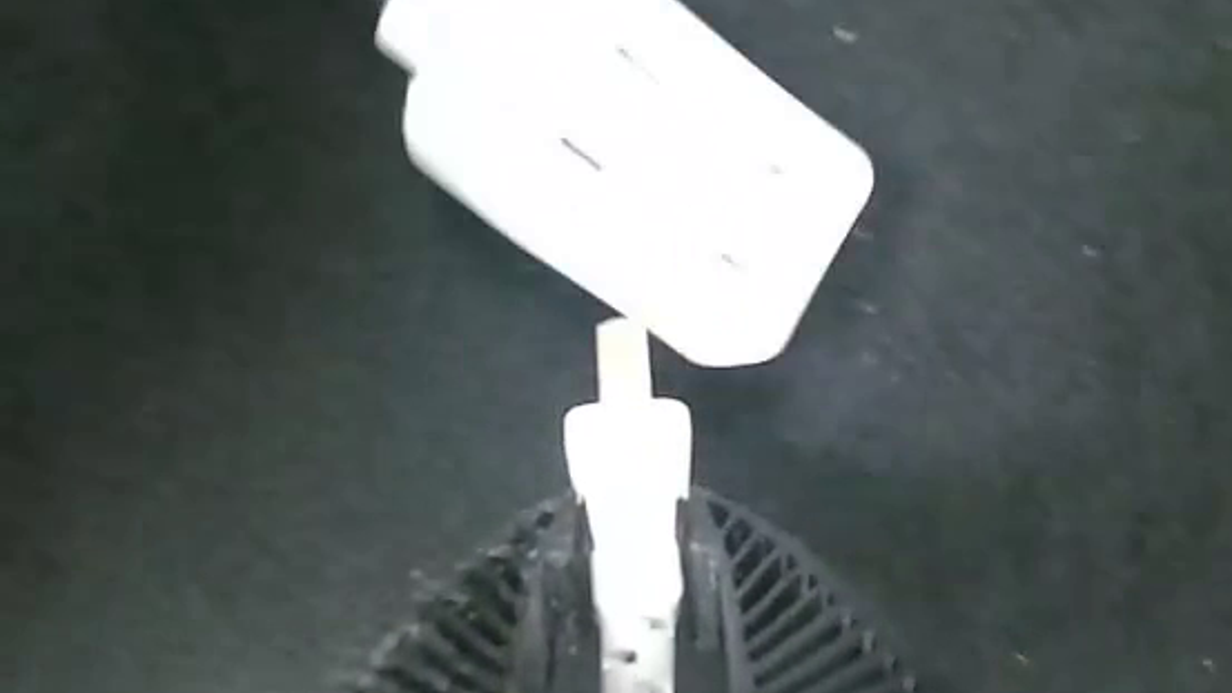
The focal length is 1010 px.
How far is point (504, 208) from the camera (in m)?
0.126
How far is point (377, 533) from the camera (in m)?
0.147
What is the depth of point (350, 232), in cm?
13.4
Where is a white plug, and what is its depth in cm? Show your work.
Pixel: (575, 105)
Edge pixels: (529, 251), (694, 19)
Apparent span = √((694 - 529)² + (251 - 19)²) = 285 px
Physical span ≈ 3.5 cm
Depth = focal length · physical span / apparent span = 1010 · 3.5 / 285 = 12.4 cm
